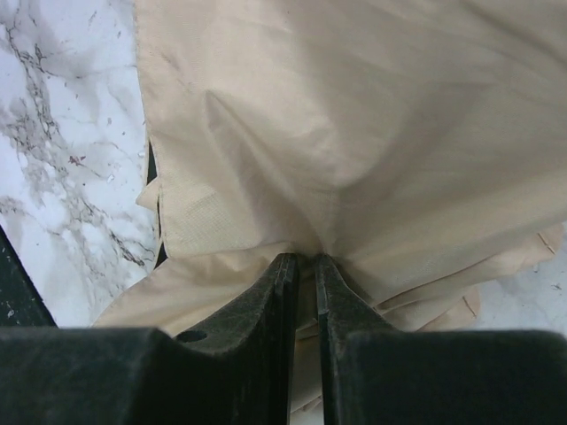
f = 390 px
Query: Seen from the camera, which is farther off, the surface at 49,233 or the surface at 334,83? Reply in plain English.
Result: I'd go with the surface at 49,233.
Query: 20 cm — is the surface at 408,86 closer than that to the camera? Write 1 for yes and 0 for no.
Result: 1
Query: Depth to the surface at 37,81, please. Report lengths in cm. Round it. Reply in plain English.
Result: Approximately 26 cm.
